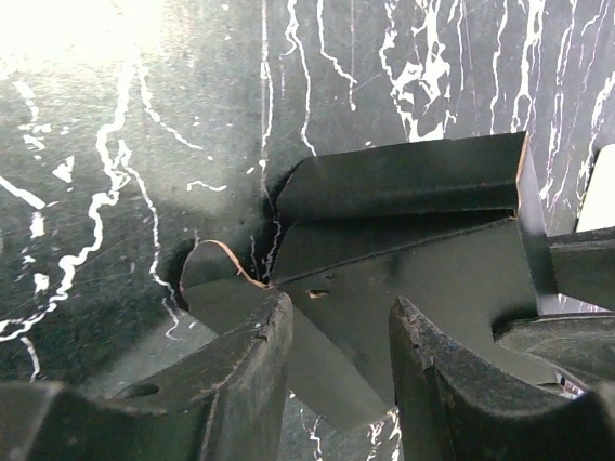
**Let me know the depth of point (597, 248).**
Roughly 6.4in.

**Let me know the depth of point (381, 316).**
Roughly 6.4in.

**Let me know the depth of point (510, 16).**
Roughly 9.8in.

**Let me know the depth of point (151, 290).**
Roughly 5.7in.

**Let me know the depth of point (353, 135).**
Roughly 7.4in.

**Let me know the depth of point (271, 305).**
Roughly 5.1in.

